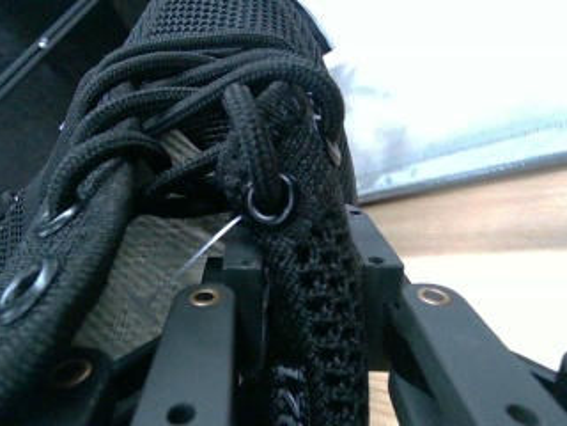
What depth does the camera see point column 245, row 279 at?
Approximately 0.075 metres.

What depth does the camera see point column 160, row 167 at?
Approximately 0.087 metres.

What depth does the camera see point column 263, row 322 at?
Approximately 0.076 metres.

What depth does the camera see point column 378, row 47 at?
Approximately 0.456 metres.

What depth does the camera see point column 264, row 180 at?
Approximately 0.077 metres.

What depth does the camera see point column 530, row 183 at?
Approximately 0.226 metres.

